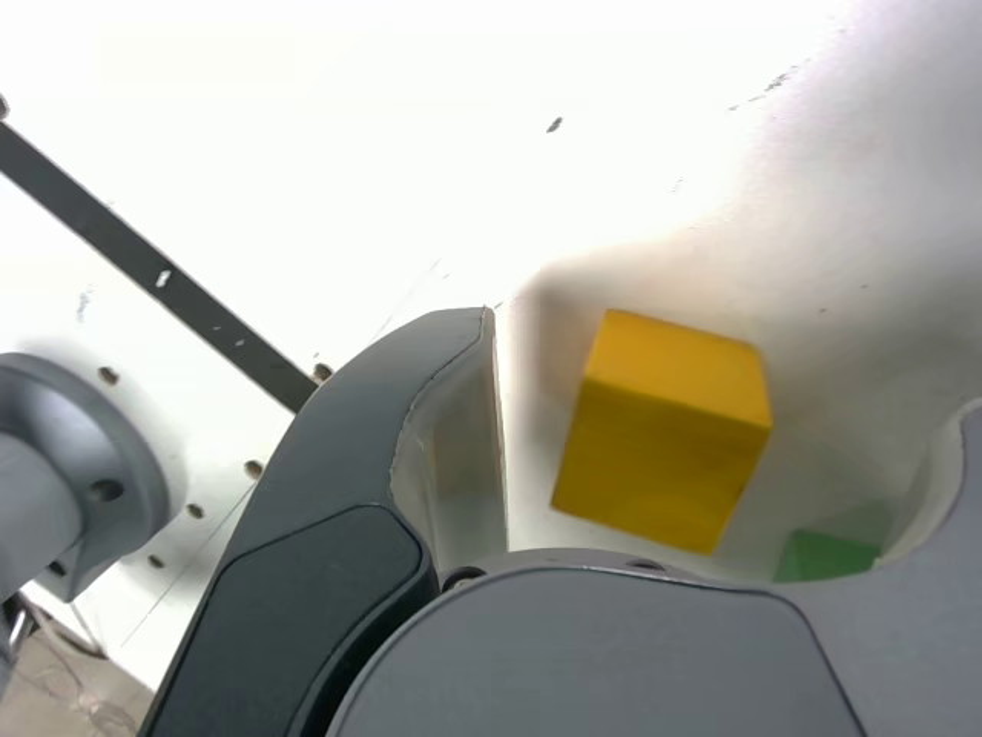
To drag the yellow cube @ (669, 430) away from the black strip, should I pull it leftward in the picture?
No.
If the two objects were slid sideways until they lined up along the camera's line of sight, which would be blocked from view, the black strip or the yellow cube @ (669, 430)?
The black strip.
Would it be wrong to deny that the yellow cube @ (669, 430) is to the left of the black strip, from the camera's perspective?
No.
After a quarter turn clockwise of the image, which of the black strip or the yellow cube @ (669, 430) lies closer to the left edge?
The yellow cube.
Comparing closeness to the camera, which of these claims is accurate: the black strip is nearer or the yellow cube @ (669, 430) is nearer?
The yellow cube is nearer.
